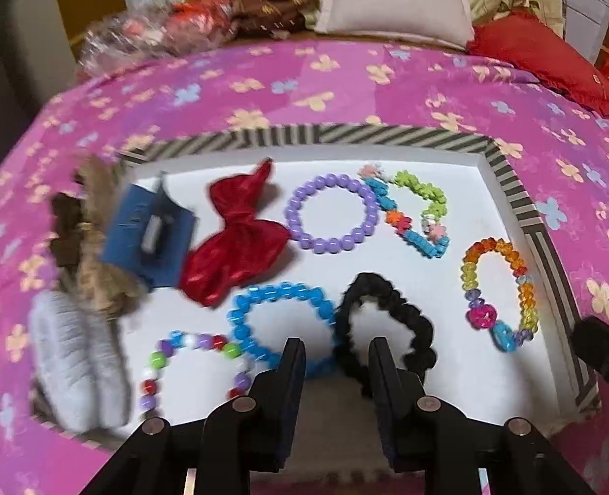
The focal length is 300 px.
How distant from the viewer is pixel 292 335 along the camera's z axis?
0.546 ft

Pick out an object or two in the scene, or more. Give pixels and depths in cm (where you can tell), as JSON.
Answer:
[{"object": "flower bracelet", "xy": [412, 213]}, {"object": "multicolour bracelet", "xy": [189, 367]}, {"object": "blue bead bracelet", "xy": [279, 323]}, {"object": "red bow", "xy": [235, 248], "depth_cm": 17.9}, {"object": "purple bracelet", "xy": [331, 213]}, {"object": "rainbow bead bracelet", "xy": [497, 293]}]

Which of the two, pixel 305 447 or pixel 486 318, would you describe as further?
pixel 486 318

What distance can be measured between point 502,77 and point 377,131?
1.121ft

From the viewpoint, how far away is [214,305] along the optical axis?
0.18 metres

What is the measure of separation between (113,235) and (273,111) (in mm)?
201

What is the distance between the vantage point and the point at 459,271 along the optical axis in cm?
18.1

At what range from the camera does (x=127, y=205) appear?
0.18 metres

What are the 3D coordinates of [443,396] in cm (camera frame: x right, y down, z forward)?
(7.4, 8.1, 13.8)

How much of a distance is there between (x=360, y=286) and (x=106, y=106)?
1.782ft

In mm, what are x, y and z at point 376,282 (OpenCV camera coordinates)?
(39, 19, 163)

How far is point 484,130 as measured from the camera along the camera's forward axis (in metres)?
0.28

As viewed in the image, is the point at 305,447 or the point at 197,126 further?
the point at 197,126

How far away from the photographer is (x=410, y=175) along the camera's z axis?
8.76 inches

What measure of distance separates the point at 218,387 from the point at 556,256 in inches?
8.60

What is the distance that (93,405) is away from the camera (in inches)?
4.69

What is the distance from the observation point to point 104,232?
173 millimetres

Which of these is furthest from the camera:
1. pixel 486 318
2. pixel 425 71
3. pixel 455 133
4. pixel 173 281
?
pixel 425 71
